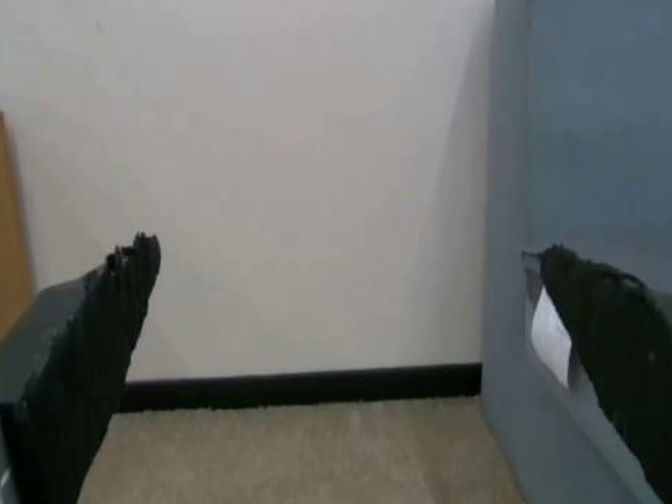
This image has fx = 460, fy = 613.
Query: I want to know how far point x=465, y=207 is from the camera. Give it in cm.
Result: Approx. 82.7 centimeters.
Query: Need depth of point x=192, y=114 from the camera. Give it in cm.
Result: Approx. 77.6 centimeters.
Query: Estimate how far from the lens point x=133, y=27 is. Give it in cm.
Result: Approx. 74.9 centimeters.
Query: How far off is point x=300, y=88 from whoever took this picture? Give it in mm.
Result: Approx. 777 millimeters.
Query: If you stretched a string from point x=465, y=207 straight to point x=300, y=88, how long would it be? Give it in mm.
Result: Approx. 331 millimeters.
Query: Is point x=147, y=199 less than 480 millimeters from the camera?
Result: No.
